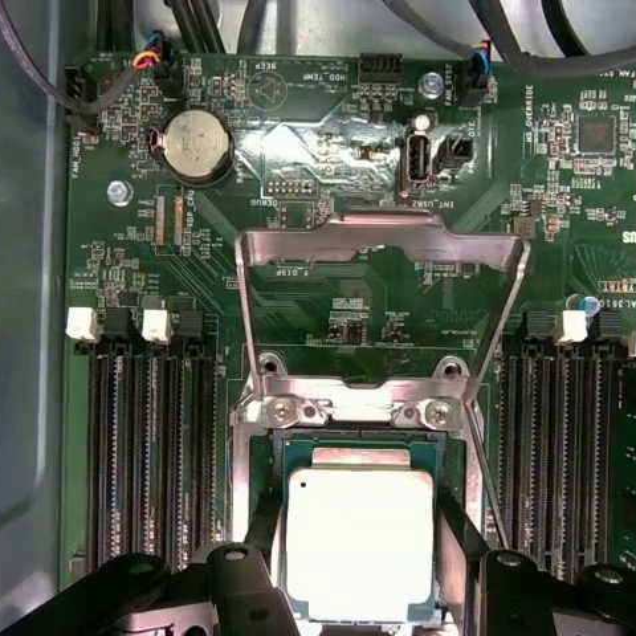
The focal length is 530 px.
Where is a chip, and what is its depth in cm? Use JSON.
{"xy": [596, 131], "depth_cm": 16.1}
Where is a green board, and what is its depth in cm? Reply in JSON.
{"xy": [566, 151], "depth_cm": 16.1}
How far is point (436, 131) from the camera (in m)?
0.161
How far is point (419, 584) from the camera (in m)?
0.147
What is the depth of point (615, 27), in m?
0.175
